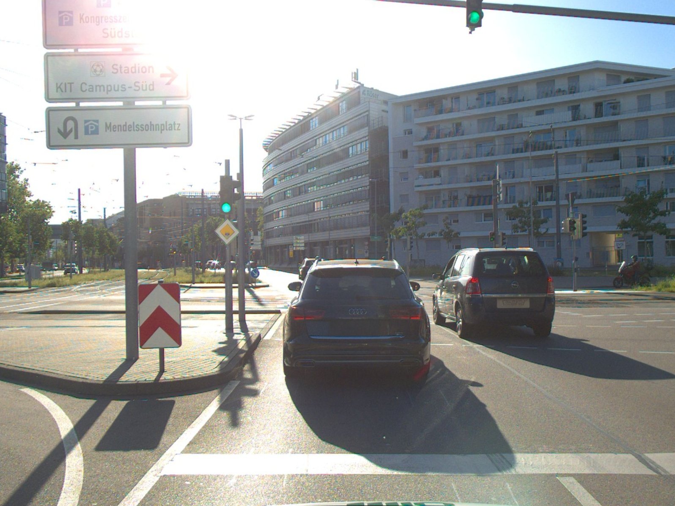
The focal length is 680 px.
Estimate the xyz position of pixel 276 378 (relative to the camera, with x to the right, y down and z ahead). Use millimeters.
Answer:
(-753, 1492, 8566)

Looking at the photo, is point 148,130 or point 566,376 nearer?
point 566,376

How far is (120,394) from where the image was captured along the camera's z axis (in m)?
7.89

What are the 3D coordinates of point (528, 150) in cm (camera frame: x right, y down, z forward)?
(2193, -1122, 7744)

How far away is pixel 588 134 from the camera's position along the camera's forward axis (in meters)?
74.6

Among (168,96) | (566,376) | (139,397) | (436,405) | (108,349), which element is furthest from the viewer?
(108,349)

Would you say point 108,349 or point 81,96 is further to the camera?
point 108,349

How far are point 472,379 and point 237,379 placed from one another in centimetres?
288

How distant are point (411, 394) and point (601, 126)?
7357 centimetres

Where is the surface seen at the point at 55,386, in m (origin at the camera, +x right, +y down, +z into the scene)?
(-3.52, 1.59, 8.66)

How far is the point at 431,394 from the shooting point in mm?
7442

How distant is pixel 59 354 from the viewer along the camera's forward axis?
10466 mm

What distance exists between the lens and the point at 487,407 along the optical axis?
6847 millimetres

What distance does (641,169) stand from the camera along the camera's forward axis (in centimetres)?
6988

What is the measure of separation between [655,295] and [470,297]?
1608cm

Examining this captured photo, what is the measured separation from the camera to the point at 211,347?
10.6 metres

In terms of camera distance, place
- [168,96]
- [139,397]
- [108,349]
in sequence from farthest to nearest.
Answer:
[108,349] > [168,96] > [139,397]

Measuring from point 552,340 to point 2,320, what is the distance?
16193 millimetres

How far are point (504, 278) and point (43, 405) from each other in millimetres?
7517

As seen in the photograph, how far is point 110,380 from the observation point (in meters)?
8.00

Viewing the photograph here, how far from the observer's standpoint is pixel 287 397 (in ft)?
24.9

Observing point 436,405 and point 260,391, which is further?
point 260,391

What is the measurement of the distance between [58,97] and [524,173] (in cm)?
7302
